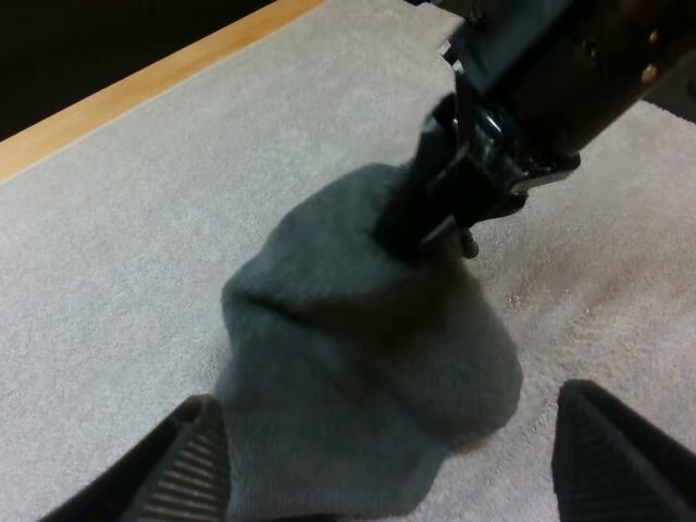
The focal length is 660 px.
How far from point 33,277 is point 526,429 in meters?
0.373

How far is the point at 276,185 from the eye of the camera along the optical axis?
1.857 feet

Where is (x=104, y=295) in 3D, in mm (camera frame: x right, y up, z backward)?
(-190, -16, -491)

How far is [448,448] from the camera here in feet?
1.347

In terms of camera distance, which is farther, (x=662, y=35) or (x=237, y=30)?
(x=237, y=30)

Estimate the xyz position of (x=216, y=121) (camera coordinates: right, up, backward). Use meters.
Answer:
(-0.136, 0.141, -0.618)

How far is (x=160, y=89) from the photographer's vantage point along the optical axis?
0.646 metres

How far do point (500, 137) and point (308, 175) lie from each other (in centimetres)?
34.4

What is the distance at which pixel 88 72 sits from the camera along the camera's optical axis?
2.207 ft

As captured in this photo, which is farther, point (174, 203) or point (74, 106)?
point (74, 106)

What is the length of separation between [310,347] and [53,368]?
200 mm

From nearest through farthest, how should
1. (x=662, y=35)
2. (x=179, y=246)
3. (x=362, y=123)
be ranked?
(x=662, y=35) → (x=179, y=246) → (x=362, y=123)

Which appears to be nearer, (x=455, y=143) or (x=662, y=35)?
(x=662, y=35)

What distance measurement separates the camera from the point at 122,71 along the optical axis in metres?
0.674

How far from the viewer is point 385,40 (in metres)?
0.707

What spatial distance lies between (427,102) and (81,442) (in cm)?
42.4

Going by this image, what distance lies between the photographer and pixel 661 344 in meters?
0.467

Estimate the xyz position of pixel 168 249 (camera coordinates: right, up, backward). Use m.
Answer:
(-0.153, 0.018, -0.520)

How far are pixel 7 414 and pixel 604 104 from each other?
1.310 feet

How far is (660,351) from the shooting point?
1.520 feet

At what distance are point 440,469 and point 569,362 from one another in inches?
4.76

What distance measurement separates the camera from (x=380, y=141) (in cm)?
60.4

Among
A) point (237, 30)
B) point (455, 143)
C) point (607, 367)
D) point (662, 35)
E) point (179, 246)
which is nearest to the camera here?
point (662, 35)
